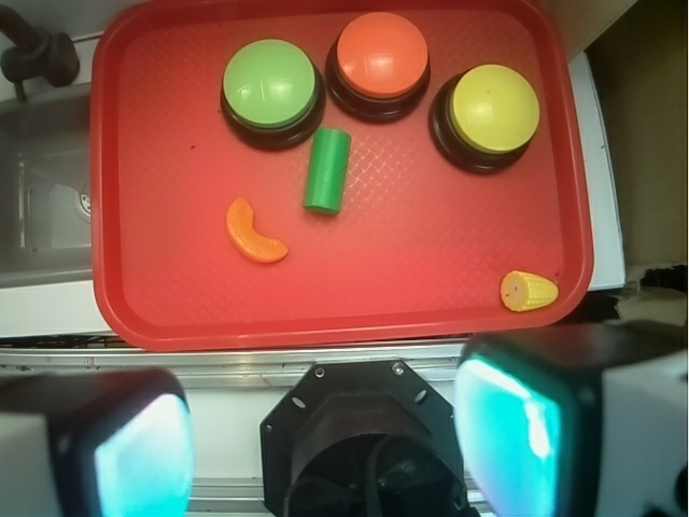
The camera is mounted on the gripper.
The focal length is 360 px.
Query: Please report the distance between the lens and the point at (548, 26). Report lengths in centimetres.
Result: Depth: 30.1 cm.
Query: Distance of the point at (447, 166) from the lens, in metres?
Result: It's 0.304 m away.
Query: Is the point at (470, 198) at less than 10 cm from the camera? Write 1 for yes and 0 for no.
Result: 0
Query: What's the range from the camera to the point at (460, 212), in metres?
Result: Looks like 0.302 m.
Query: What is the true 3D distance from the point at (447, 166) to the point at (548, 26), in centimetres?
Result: The distance is about 16.8 cm.
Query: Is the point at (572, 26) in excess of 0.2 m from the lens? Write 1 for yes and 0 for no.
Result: 1
